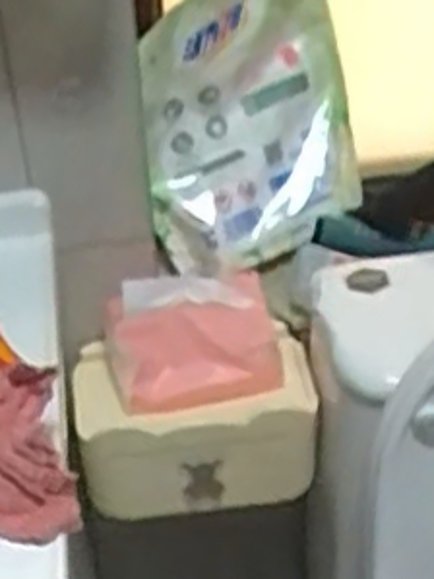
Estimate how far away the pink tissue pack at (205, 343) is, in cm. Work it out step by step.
Edges: (105, 343), (278, 343)
True size ≈ 15.5 cm
Size in pixels = 278 - 105 = 173 px
Focal length ≈ 1120 px
Depth = focal length · true size / size in pixels = 1120 · 15.5 / 173 = 100.3 cm
